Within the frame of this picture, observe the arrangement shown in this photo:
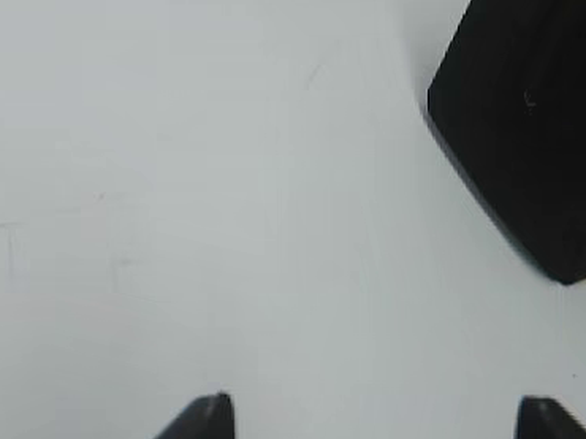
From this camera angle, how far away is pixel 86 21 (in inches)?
21.83

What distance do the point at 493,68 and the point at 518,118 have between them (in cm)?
3.0

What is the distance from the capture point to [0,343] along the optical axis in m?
0.39

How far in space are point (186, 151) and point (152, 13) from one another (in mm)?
138

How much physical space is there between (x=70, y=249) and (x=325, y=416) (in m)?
0.17

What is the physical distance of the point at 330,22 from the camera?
1.855ft

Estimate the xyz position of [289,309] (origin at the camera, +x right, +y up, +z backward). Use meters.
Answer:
(-0.002, -0.047, -0.408)

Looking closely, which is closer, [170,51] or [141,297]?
[141,297]

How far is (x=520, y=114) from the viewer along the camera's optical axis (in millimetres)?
398

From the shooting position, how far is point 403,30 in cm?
56.2

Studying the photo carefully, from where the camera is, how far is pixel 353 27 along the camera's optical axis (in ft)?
1.85

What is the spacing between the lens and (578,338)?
1.313 feet

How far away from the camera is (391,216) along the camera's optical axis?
0.45 m

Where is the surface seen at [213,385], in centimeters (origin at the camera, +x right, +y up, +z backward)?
(-3.9, -8.1, -38.0)

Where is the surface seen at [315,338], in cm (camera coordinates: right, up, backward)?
(1.2, -6.1, -39.7)

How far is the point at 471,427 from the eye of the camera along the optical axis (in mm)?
369

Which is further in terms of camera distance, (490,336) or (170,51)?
(170,51)

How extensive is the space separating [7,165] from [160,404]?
180mm

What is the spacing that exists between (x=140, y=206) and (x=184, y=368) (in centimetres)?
10.8

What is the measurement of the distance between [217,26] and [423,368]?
0.969 feet

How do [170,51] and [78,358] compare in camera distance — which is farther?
[170,51]
